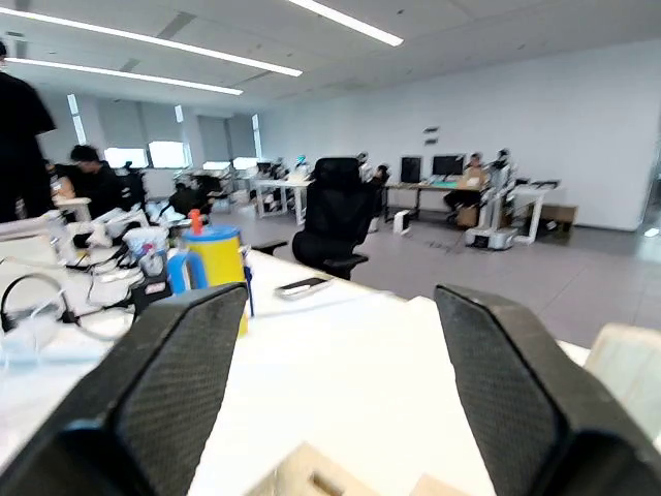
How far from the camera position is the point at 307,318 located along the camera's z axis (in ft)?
1.885

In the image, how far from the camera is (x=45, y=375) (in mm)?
417

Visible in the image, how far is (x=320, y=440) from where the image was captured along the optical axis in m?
0.336

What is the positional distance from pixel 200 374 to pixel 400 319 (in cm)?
53.3

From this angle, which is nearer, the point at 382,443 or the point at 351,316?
the point at 382,443

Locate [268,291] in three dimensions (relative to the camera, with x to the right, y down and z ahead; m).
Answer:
(-0.149, 0.048, 0.676)

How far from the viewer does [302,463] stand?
0.310 m

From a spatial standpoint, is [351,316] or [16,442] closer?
[16,442]

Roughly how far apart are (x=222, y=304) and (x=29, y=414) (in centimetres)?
44.9

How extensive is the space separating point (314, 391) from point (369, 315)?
8.67 inches

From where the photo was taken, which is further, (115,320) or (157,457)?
(115,320)

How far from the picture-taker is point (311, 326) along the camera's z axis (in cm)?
55.2

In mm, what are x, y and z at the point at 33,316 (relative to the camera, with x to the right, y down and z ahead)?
(-469, 72, 479)

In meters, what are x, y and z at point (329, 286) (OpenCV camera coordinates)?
(-0.015, 0.039, 0.706)

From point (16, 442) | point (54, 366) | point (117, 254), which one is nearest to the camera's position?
point (16, 442)

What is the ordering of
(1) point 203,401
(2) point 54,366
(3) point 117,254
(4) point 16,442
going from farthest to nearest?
(3) point 117,254
(2) point 54,366
(4) point 16,442
(1) point 203,401

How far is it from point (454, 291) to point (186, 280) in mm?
475

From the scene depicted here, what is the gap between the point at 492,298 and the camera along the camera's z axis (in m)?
0.076

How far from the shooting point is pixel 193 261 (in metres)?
0.477

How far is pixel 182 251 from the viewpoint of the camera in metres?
0.479

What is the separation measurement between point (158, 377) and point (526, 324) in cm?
7.2

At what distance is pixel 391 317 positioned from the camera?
58.6 cm

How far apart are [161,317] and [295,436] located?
32.2 cm
